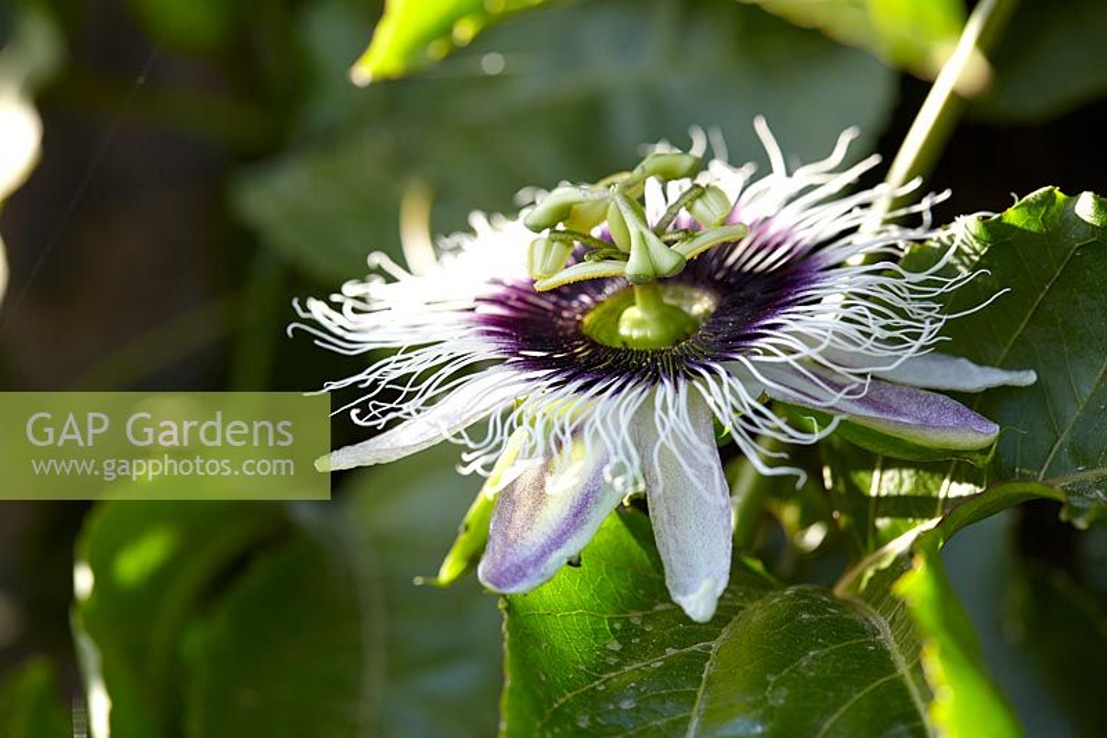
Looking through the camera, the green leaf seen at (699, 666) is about 19.3 cm away.
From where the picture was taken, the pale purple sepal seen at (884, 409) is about 19.2 cm away.
